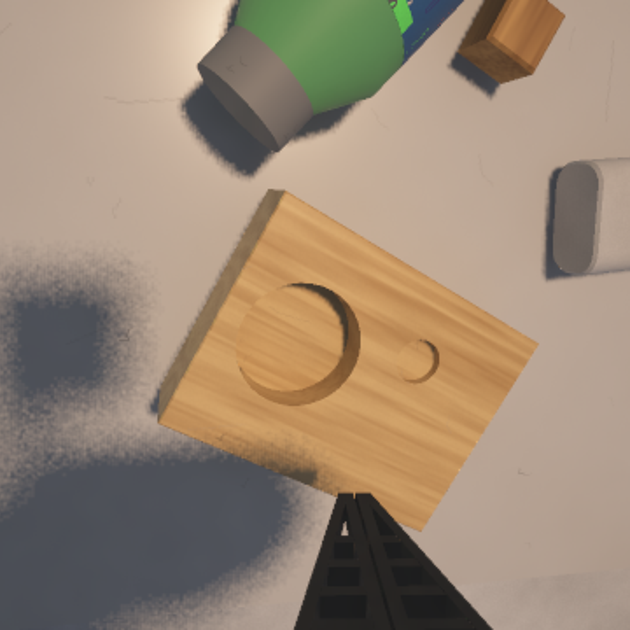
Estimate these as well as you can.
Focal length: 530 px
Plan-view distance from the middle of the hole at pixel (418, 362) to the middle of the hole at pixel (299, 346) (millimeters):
38 millimeters
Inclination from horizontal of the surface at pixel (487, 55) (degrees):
90 degrees
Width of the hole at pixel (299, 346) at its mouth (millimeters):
37 millimeters
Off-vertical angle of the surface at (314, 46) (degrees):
61 degrees
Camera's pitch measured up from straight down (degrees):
20 degrees
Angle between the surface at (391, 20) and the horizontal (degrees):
29 degrees
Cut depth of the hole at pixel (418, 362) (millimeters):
3 millimeters
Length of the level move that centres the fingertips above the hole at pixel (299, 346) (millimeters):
33 millimeters
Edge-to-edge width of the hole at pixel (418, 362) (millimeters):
14 millimeters
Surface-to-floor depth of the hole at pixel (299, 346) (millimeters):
12 millimeters
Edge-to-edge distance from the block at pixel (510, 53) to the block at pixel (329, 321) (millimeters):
69 millimeters
